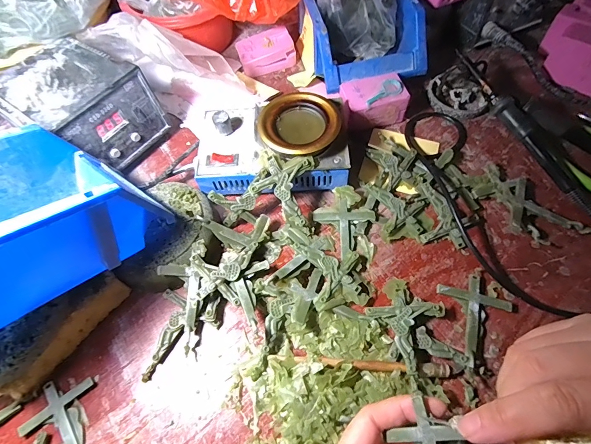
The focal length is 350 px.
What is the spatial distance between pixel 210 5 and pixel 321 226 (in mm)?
286

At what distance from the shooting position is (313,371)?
0.874 ft

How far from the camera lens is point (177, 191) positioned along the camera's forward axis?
33.6 centimetres

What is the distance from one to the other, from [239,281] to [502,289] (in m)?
0.230

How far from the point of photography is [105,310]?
306 mm

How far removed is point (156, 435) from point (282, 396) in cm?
10.1

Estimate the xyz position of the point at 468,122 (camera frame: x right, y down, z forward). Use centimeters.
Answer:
(20.1, -11.5, 39.9)

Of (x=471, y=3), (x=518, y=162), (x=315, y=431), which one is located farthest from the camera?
(x=471, y=3)

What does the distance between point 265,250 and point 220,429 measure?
14.9 cm

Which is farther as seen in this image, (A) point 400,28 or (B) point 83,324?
(A) point 400,28

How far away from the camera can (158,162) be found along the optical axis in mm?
399

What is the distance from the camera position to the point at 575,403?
148mm

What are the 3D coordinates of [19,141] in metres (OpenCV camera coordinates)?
(-0.220, -0.064, 0.275)

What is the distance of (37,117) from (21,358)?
0.207 meters

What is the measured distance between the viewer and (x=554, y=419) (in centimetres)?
14.9

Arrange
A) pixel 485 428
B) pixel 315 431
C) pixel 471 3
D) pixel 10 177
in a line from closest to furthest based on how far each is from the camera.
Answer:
pixel 485 428 → pixel 315 431 → pixel 10 177 → pixel 471 3

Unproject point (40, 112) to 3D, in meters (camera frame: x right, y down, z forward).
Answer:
(-0.235, -0.101, 0.317)

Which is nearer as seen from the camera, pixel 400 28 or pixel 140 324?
pixel 140 324

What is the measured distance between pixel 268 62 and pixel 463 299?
36.4 cm

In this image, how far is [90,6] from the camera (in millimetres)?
384

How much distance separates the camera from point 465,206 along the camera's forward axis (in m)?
0.344

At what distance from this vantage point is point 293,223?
339 mm
